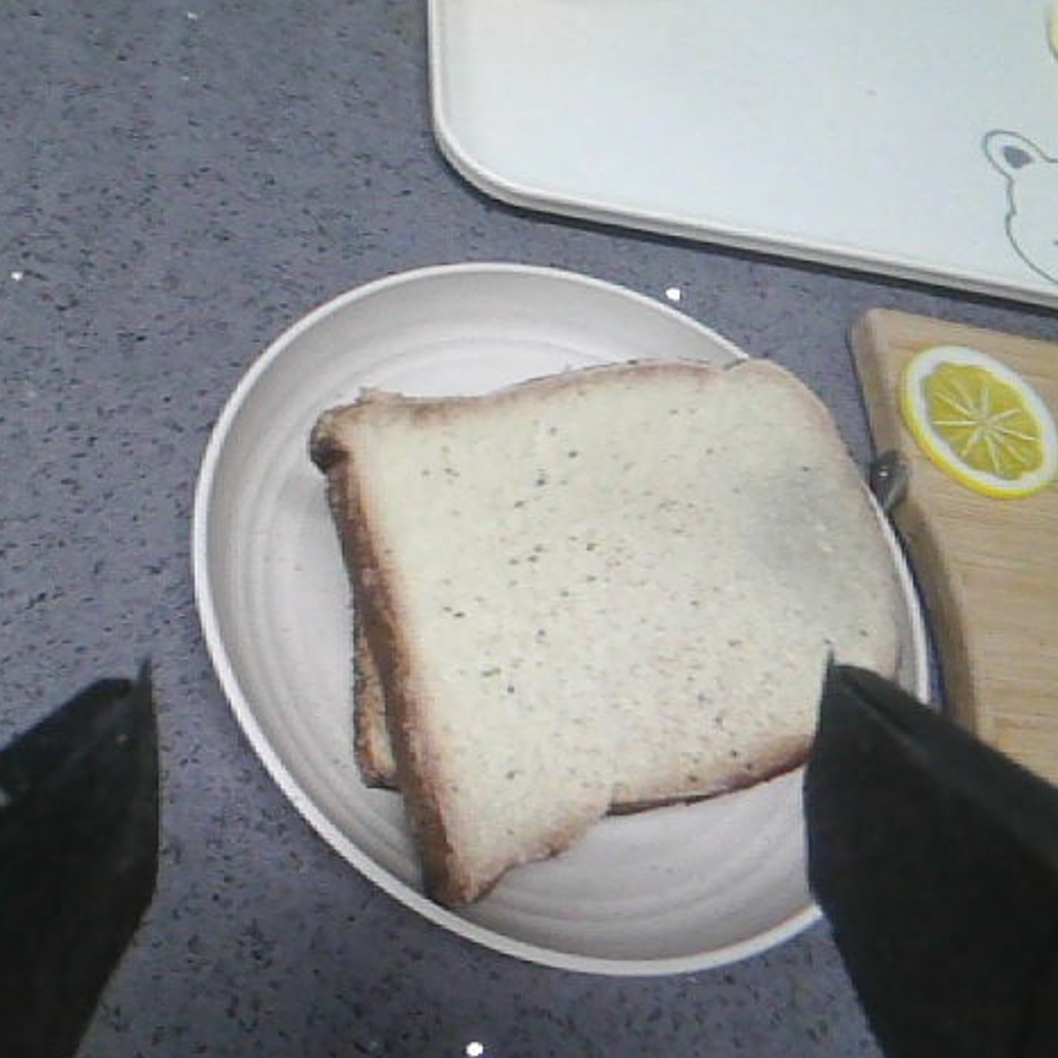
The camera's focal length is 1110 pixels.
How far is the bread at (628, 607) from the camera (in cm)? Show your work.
Real span ~ 10.3 cm
Endpoints: (567, 374), (678, 799)
Apparent span = sqrt((678 - 567)**2 + (799 - 374)**2) = 439 px
Depth = focal length * real span / apparent span = 1110 * 10.3 / 439 = 26.0 cm
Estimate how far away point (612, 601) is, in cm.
26.1
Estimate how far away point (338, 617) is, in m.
0.286
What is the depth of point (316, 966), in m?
0.243
